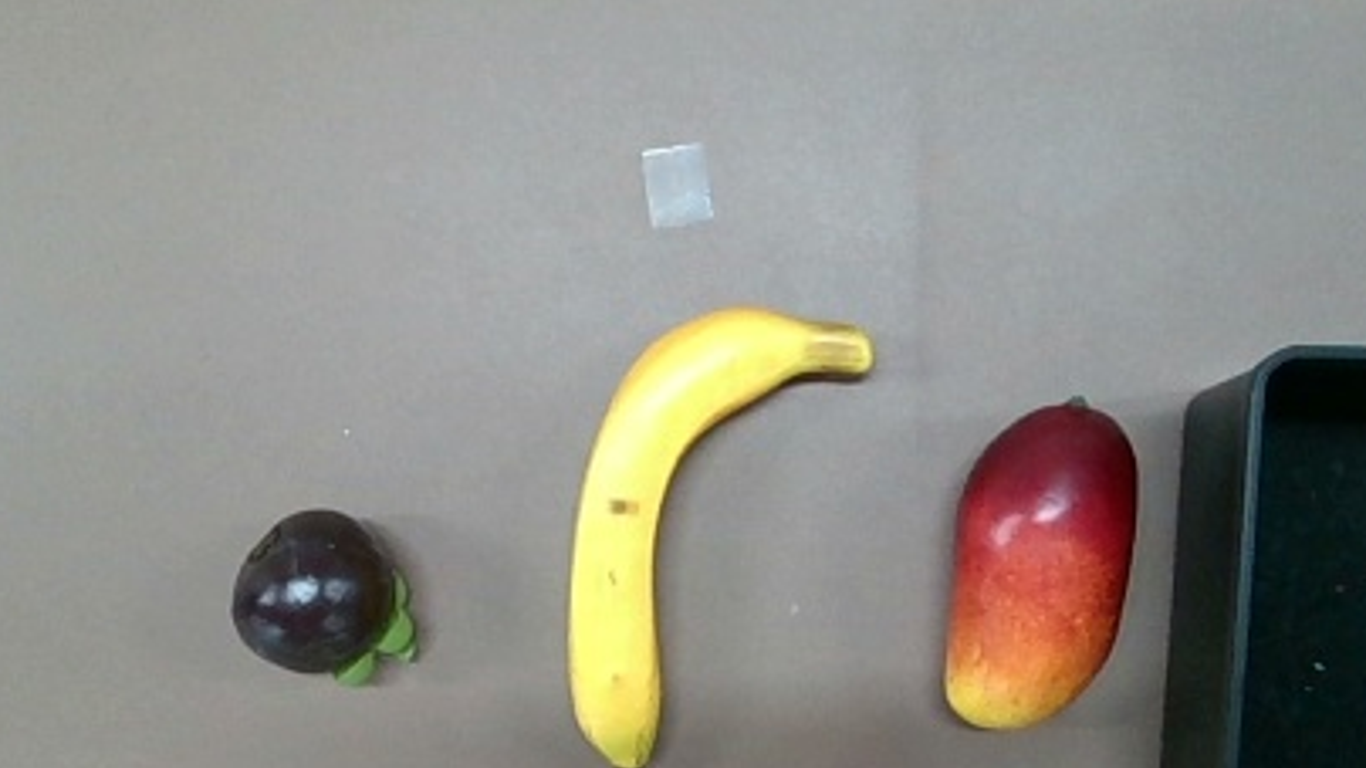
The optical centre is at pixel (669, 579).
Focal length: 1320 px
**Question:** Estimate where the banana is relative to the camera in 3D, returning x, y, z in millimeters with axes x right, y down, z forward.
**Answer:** -12, -23, 482

